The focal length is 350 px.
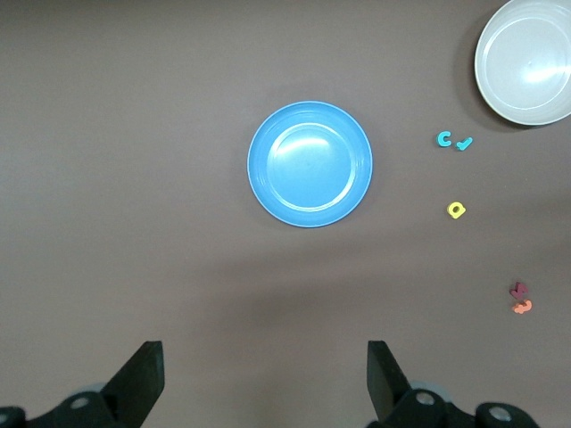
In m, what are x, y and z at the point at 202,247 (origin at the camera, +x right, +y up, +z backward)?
(-0.146, -0.050, -0.587)

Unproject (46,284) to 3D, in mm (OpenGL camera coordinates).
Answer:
(-420, -117, -595)

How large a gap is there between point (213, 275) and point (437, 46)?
52.4 cm

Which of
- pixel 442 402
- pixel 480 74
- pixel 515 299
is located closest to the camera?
pixel 442 402

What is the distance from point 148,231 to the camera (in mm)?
584

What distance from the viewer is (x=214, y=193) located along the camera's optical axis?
57.6cm

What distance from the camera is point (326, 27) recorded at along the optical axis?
54.3 cm

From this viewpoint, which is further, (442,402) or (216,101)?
(216,101)

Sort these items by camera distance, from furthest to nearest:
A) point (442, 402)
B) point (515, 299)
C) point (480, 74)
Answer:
1. point (515, 299)
2. point (480, 74)
3. point (442, 402)

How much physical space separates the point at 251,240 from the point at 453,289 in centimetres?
36.1

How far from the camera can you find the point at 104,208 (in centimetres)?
57.9

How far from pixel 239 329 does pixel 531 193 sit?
21.64 inches

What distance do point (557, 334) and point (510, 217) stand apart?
233mm

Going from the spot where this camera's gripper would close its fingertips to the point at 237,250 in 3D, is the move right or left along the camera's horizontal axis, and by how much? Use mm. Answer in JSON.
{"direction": "left", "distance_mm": 75}

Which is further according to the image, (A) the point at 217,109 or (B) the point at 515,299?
(B) the point at 515,299

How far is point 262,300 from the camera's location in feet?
1.966

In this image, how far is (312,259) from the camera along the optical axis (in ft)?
1.936

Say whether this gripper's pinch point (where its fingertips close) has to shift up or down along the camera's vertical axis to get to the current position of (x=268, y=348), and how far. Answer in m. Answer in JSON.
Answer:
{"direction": "down", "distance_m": 0.168}

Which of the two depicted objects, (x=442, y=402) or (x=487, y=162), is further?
(x=487, y=162)

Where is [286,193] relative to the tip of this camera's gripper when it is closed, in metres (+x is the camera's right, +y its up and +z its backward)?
(0.008, 0.102, -0.406)

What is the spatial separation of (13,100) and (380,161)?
605 mm

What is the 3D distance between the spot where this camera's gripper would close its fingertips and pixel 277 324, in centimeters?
45.7

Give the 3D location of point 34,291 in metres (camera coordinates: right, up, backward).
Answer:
(-0.443, -0.128, -0.597)

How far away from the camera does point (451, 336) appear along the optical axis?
0.608m

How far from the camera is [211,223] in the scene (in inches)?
22.93

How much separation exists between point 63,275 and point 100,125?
0.871 feet

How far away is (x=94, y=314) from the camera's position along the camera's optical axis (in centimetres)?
60.2
